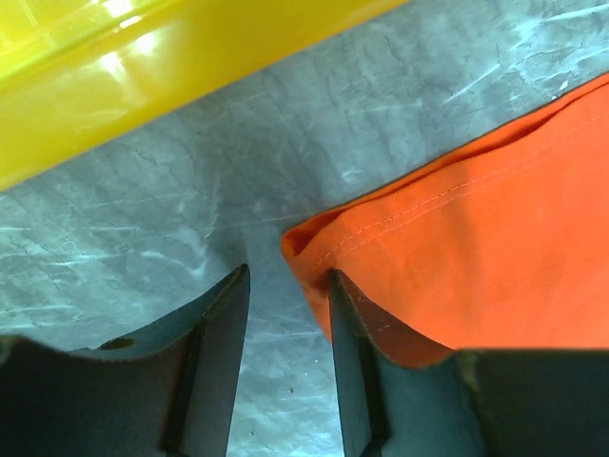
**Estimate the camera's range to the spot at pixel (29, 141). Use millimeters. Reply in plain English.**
The spot at pixel (29, 141) sits 98 mm from the camera.

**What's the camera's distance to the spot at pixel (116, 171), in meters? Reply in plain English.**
The camera is separated from the spot at pixel (116, 171) by 0.120 m.

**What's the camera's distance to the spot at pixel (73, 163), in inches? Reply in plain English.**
The z-distance from the camera to the spot at pixel (73, 163) is 4.6 in.

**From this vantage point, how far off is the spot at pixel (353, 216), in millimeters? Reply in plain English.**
From the lens, the spot at pixel (353, 216) is about 141 mm away.

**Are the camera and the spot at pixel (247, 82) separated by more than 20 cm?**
nope

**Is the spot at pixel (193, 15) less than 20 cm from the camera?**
yep

